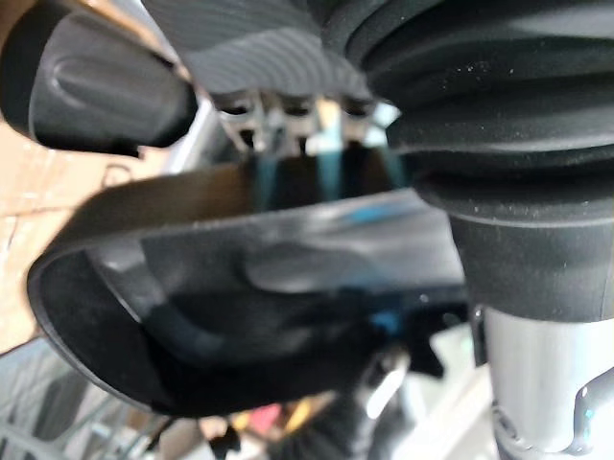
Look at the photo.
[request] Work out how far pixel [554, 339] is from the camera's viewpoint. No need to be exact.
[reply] 73 mm.
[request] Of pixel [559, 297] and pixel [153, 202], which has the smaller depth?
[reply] Pixel [559, 297].
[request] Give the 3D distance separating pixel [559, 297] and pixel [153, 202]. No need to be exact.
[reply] 119 mm.
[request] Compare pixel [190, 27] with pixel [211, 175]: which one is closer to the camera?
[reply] Pixel [190, 27].
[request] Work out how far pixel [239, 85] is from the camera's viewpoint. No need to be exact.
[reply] 99 mm.
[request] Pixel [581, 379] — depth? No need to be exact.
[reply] 81 mm.
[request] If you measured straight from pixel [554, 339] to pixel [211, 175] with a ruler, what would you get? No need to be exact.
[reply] 121 mm.
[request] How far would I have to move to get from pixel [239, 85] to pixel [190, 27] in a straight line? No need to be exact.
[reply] 22 mm.
